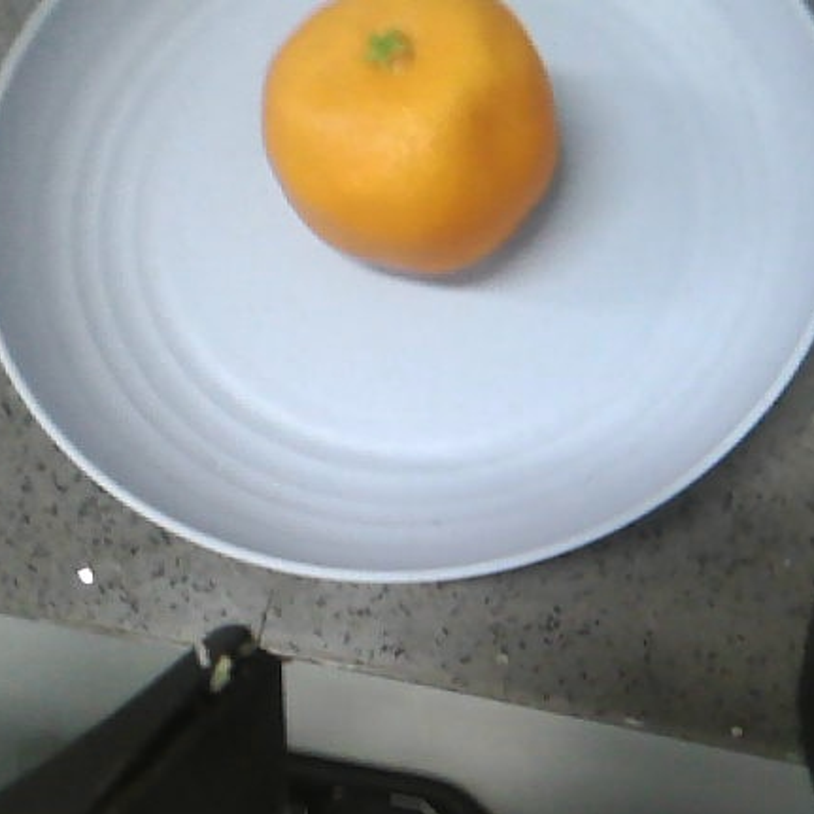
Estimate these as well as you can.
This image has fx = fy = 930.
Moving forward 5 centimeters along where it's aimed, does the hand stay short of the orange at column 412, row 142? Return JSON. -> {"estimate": true}
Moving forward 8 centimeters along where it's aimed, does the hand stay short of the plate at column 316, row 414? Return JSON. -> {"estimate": true}
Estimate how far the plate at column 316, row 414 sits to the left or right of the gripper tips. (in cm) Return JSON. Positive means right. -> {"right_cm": -5.8}
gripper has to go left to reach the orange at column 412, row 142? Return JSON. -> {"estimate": true}
